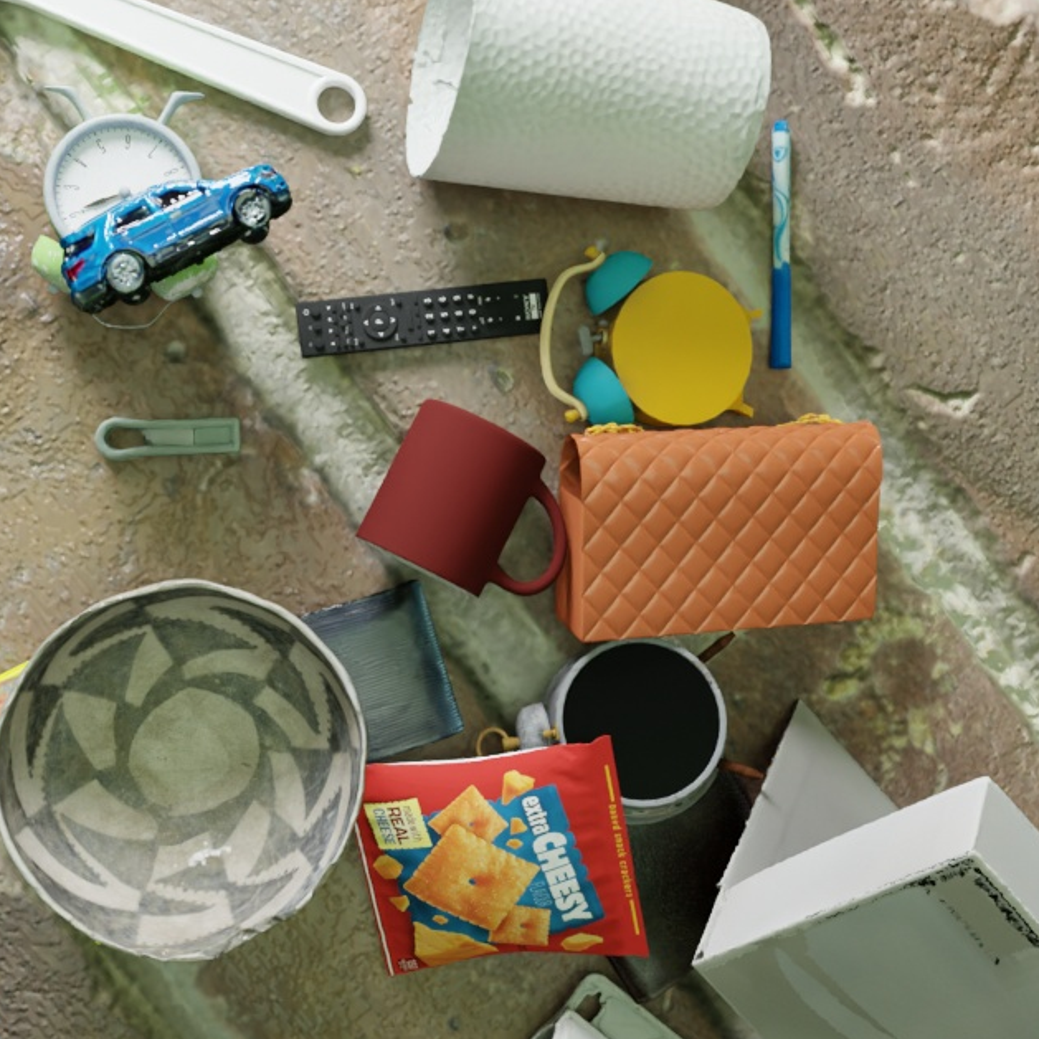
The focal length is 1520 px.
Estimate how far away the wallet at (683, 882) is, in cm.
85.0
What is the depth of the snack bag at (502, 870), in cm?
80.5
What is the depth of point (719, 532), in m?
0.800
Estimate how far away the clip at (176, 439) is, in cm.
79.8
